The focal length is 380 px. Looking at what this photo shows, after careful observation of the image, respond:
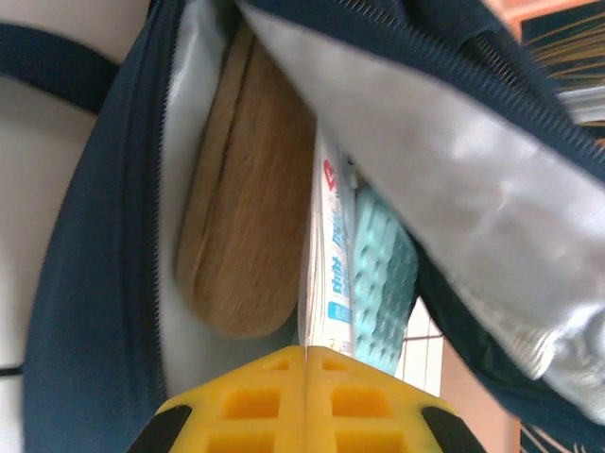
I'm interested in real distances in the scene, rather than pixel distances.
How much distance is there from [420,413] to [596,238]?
0.189 feet

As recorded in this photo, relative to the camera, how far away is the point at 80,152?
14.4cm

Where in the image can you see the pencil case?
[247, 217]

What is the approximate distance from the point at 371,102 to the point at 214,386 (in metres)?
0.076

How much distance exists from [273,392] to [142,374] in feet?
0.165

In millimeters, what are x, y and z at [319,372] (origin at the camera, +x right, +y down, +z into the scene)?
(4, 29, 76)

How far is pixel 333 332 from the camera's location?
0.371 ft

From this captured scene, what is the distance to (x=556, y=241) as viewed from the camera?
0.085 meters

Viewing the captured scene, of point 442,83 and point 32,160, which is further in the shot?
point 32,160

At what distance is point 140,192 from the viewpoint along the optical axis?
102 mm

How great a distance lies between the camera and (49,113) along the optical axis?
0.135 m

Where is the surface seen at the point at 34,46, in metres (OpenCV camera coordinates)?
(-0.091, -0.062, 0.126)

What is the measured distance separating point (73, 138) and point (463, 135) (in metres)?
0.138

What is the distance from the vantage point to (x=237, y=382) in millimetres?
72

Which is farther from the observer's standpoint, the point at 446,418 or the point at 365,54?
the point at 365,54

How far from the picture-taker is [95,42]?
149 mm

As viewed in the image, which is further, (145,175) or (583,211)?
(145,175)

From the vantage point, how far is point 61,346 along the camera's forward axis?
11.1 cm
